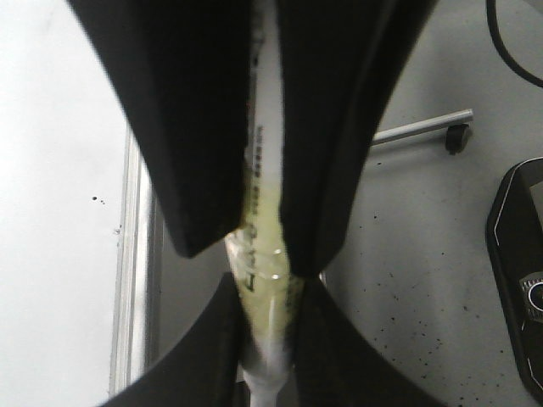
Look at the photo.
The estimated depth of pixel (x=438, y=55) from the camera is 1.14 m.
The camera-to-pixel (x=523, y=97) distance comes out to 1.01 m.
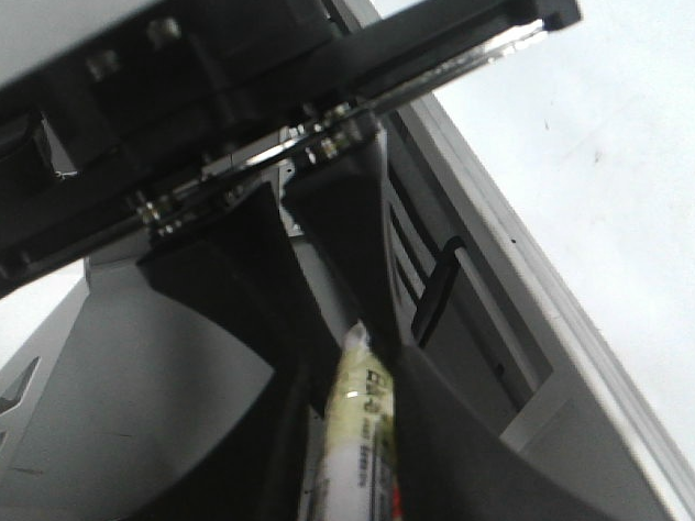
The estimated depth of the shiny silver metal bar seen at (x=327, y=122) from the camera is 0.11 m.
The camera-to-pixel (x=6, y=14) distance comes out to 0.10 m.
